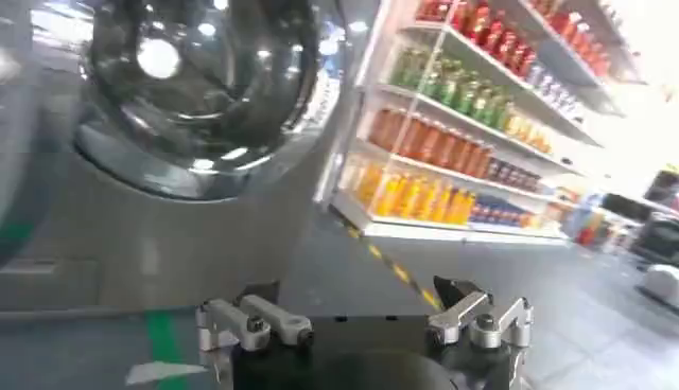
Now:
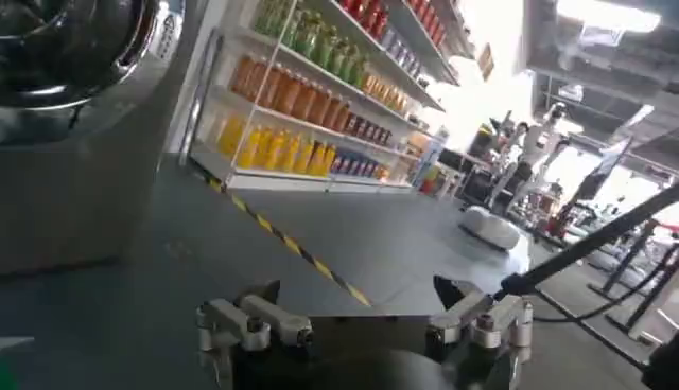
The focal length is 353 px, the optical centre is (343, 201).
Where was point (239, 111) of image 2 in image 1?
[377, 161]
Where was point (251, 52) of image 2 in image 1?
[390, 105]
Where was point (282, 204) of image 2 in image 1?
[418, 253]
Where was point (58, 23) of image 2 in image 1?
[245, 100]
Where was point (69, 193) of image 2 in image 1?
[238, 241]
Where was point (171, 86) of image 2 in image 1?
[324, 144]
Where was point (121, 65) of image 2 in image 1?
[286, 129]
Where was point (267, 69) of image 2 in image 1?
[406, 119]
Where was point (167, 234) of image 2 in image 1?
[310, 280]
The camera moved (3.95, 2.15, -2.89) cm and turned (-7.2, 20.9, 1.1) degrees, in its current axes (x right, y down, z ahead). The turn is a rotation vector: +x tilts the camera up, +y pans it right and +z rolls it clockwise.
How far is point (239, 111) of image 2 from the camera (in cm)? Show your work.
In image 1: (377, 161)
Lens distortion: small
Without the rotation = (377, 161) rotated by (7.2, -20.9, -1.1) degrees = (244, 113)
Disparity in x = 244 - 239 = 5 px, too small to triangulate
Depth: about 191.8 cm
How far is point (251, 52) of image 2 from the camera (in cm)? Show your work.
In image 1: (390, 105)
Lens distortion: small
Without the rotation = (390, 105) rotated by (7.2, -20.9, -1.1) degrees = (256, 53)
Disparity in x = 256 - 251 = 5 px, too small to triangulate
Depth: about 189.4 cm
